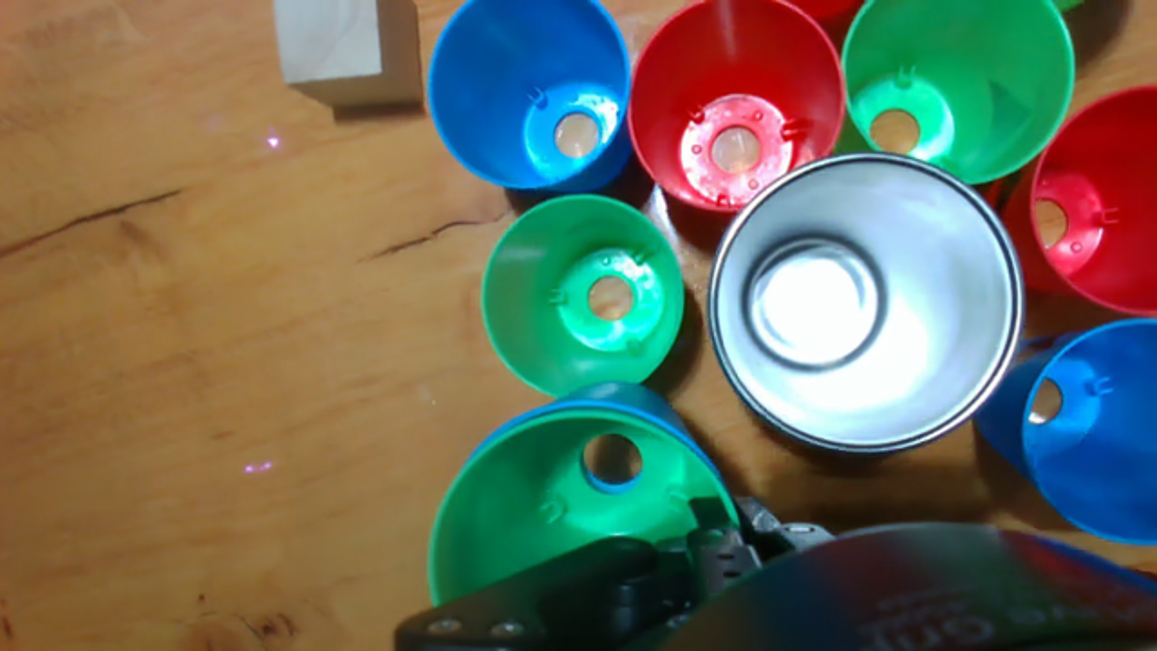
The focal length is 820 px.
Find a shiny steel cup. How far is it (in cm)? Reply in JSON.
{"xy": [870, 288], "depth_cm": 37.4}
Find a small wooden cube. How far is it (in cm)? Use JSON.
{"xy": [348, 38], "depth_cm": 35.3}
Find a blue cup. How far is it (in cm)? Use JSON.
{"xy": [532, 62], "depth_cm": 36.3}
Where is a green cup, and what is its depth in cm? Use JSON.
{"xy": [584, 241], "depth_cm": 37.4}
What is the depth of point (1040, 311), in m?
0.36
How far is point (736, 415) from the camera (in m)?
0.39
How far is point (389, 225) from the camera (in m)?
0.41
